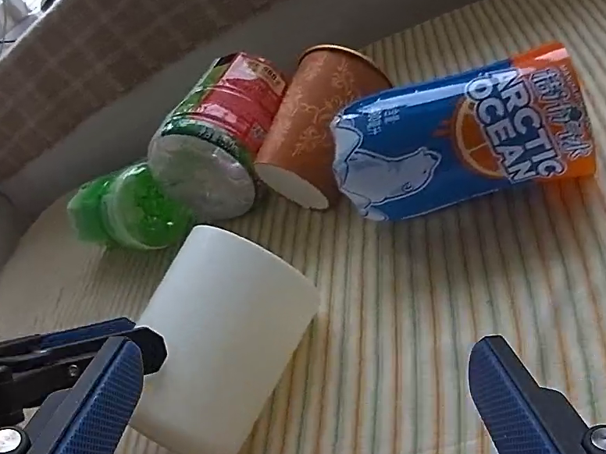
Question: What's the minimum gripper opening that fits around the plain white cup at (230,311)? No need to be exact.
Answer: 67mm

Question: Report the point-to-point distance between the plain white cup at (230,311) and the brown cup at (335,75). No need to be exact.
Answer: 151mm

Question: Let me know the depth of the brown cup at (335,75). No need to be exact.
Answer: 272mm

